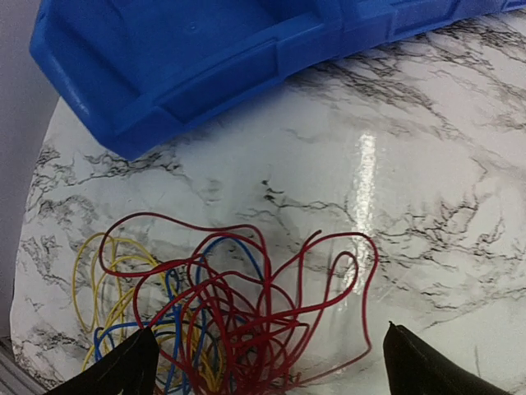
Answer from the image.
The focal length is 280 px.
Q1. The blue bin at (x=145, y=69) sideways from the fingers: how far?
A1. Left 4.3 in

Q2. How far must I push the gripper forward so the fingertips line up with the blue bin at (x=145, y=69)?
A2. 6.8 in

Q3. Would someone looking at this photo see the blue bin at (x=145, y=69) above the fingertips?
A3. Yes

